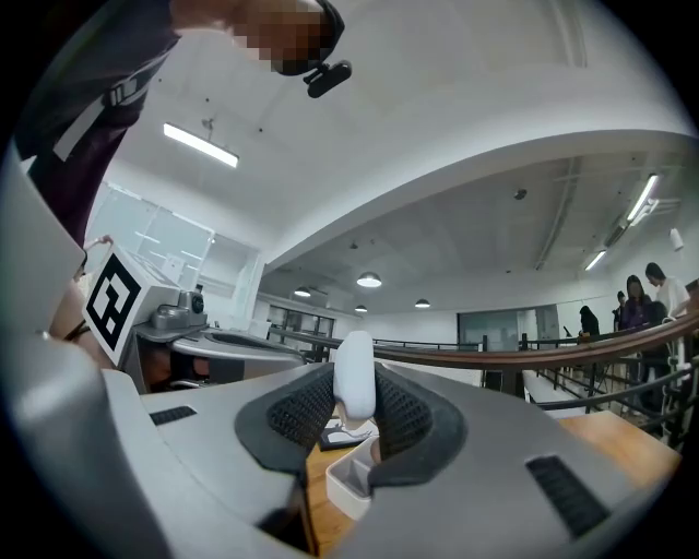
Work out whether point (471, 297) or point (295, 131) is the more distant one. Point (471, 297), I'd say.
How far do you reckon point (473, 192) is from point (281, 215)? Roughly 4.47 m in a straight line.
How much distance separates the camera from point (281, 215)? I'd say 3.95 m.
Does the camera see point (303, 305) from a shorter distance than point (312, 253)? (yes/no) no
